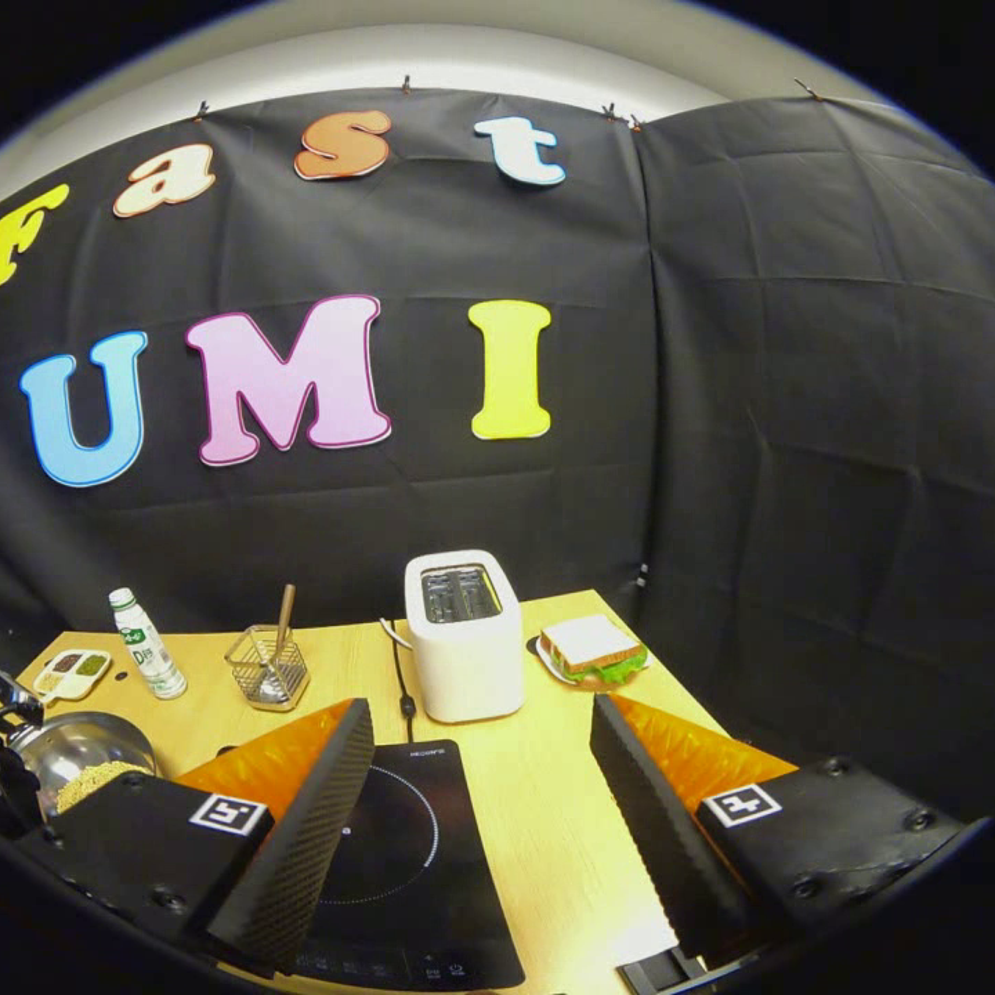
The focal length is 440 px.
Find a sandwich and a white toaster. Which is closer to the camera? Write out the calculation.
Sandwich: at (593, 651), depth ~ 53.0 cm
White toaster: at (465, 617), depth ~ 47.5 cm
Depths: 47.5 < 53.0
Answer: white toaster
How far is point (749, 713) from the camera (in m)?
0.77
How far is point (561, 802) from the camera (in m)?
0.35
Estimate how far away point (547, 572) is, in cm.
99.2
